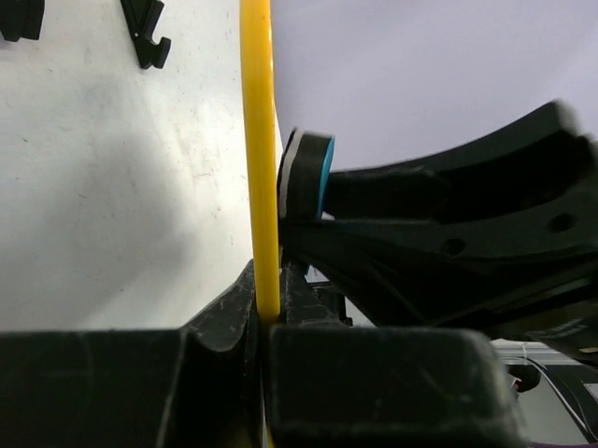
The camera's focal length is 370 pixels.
Prompt: the depth at the point at (269, 169)? Give it in centimetres. Reply in plain English.
Response: The camera sees the point at (269, 169) at a depth of 7.4 cm.

Prompt: the depth at the point at (398, 176)? Give it in centimetres. Reply in plain English.
Response: The camera sees the point at (398, 176) at a depth of 16.4 cm.

Prompt: the depth at the point at (523, 363)? Give it in centimetres. Reply in plain English.
Response: The camera sees the point at (523, 363) at a depth of 79.0 cm.

Prompt: the depth at the point at (487, 272)? Give it in centimetres. Reply in plain English.
Response: The camera sees the point at (487, 272) at a depth of 13.2 cm.

Prompt: the depth at the point at (351, 113)? Give it in centimetres. Reply in plain English.
Response: The camera sees the point at (351, 113) at a depth of 78.9 cm.

Prompt: the depth at the point at (284, 36)? Give it in centimetres. Reply in plain English.
Response: The camera sees the point at (284, 36) at a depth of 78.7 cm.

Prompt: What's the spatial distance between the point at (351, 113) and the point at (497, 115)? Give it in centimetres. Reply in plain English.
Response: Straight-line distance, the point at (351, 113) to the point at (497, 115): 28.8 cm.

